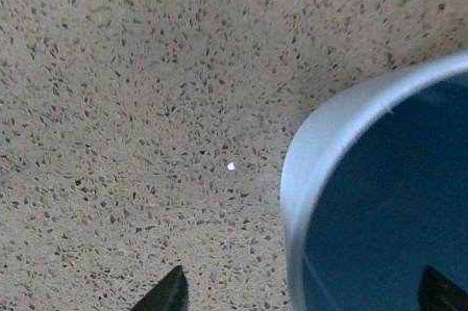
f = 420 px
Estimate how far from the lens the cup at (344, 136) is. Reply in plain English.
I'd estimate 7 centimeters.
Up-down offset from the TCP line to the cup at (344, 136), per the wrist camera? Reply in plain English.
4 centimeters up in the tool frame.
